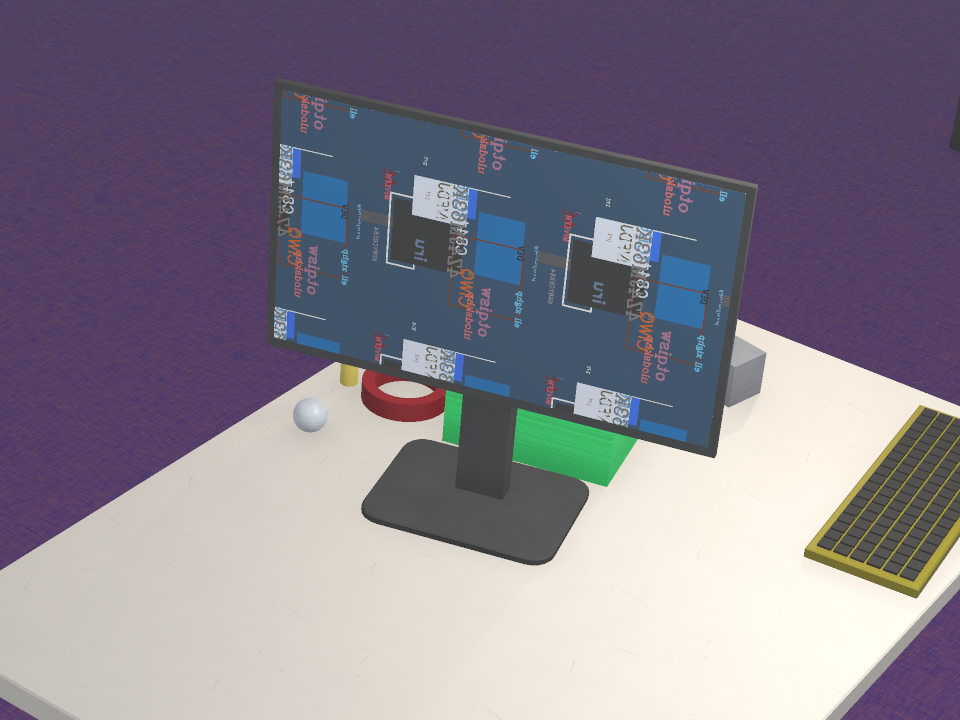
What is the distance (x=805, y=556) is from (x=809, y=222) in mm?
2543

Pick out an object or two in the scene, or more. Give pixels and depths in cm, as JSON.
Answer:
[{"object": "monitor", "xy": [502, 297], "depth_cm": 234.8}, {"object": "keyboard", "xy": [900, 509], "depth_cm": 251.3}]

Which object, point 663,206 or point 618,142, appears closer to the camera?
point 663,206

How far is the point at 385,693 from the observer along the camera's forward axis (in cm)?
220.2

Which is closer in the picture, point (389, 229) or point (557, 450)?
point (389, 229)

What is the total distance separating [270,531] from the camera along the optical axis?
2417 mm

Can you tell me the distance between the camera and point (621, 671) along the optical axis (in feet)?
7.410

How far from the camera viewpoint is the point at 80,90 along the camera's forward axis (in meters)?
5.208

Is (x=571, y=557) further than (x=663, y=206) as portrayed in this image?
Yes

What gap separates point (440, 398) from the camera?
2.628 metres

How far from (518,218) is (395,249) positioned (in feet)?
0.482

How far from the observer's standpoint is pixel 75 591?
230.3 cm

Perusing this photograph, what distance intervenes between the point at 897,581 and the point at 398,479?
21.68 inches

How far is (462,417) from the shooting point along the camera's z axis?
8.034 ft

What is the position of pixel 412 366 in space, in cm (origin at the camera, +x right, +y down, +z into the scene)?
(-7.2, 0.7, 242.8)

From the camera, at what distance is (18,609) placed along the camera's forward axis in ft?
7.450

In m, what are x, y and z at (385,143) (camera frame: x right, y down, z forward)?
(-0.096, -0.220, 2.309)

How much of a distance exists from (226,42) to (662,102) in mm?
1066
